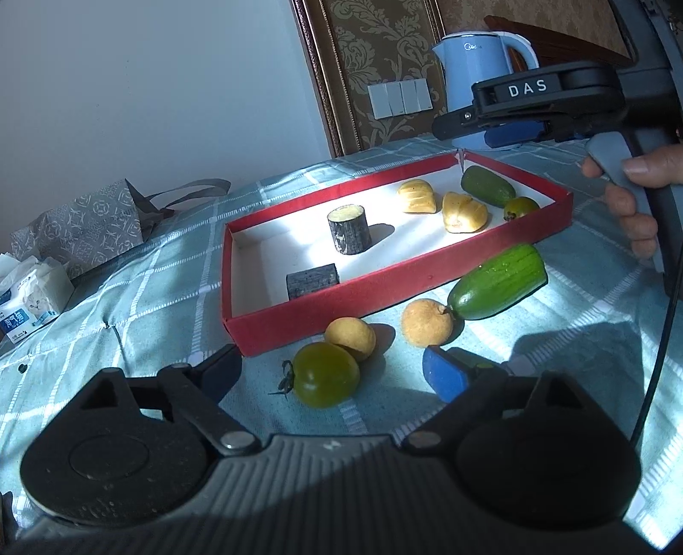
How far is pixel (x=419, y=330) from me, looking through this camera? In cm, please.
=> 16.6 centimetres.
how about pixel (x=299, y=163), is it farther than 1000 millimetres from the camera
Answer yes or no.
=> No.
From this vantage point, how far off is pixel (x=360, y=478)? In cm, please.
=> 5.0 centimetres.
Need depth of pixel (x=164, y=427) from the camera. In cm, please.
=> 5.9 centimetres.
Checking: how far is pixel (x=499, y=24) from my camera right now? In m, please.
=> 0.672 metres.
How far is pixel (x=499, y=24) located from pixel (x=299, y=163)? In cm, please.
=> 80.2 centimetres.
